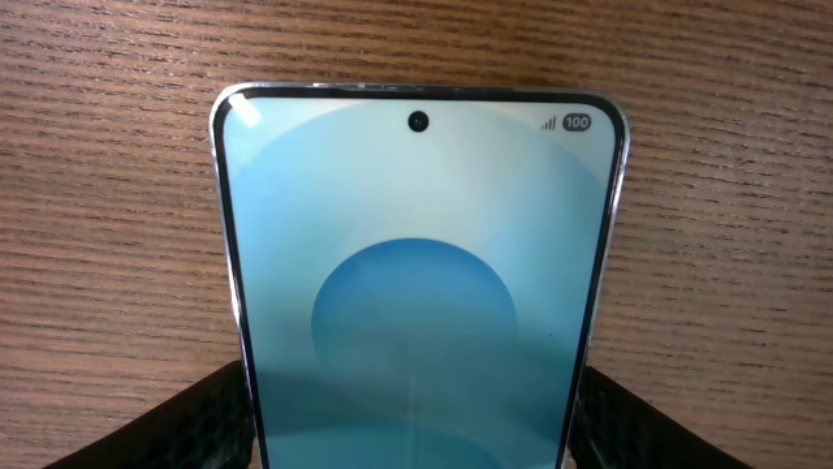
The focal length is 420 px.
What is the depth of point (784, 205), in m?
0.087
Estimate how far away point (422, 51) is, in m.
0.075
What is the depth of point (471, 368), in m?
0.082
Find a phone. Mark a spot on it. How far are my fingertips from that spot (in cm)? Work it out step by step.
Where the fingertips would meet: pixel (412, 385), depth ≈ 9.5 cm
Phone: pixel (418, 197), depth ≈ 7.0 cm
Forward = object depth − fingertip depth = 7.0 − 9.5 = -2.5 cm
Right of the fingertips ≈ 0.1 cm
Down from the fingertips ≈ -4.0 cm
Straight-line distance = √(forward² + right² + down²) = √((-2.5)² + 0.1² + (-4.0)²) = 4.7 cm
